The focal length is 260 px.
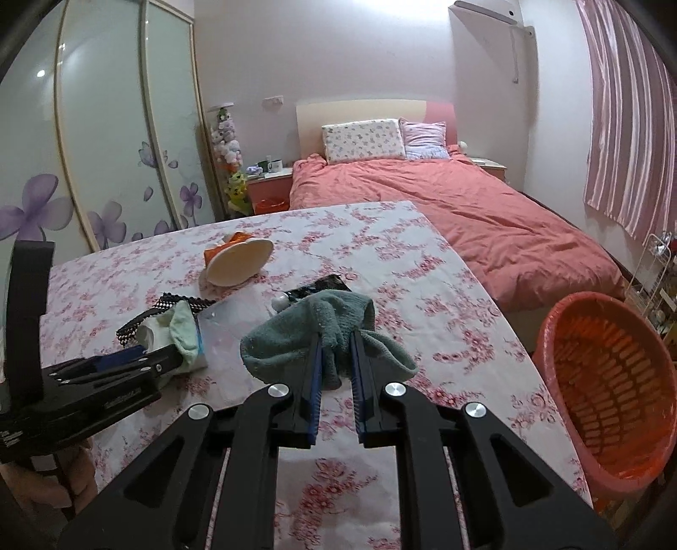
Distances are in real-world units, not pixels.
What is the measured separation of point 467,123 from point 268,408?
2795 mm

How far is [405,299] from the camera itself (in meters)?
0.252

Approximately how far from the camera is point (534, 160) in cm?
210.8

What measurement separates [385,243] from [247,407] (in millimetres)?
304

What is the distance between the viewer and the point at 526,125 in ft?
6.551

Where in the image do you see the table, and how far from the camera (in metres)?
(381, 236), 0.361 metres

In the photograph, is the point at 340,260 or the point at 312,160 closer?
the point at 340,260

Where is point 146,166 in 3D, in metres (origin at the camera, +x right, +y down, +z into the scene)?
(-1.168, -0.653, 1.160)

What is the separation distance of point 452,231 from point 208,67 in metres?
2.381

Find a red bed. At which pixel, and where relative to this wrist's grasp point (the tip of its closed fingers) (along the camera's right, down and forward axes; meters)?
(444, 203), offset (0.499, -0.376, 1.019)

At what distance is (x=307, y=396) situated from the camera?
2.96 inches

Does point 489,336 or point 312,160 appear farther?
point 312,160

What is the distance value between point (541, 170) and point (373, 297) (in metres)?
3.042

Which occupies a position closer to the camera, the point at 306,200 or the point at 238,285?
the point at 238,285

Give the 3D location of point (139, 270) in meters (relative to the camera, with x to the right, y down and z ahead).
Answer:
(-0.345, -0.008, 0.355)

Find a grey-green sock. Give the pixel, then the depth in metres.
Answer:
(296, 334), 0.125 metres

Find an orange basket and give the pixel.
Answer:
(609, 389)

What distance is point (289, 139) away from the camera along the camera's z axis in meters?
2.048

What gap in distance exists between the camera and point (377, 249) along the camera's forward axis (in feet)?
1.092

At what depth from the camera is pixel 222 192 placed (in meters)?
2.153

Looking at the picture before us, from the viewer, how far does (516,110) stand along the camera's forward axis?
6.264 ft
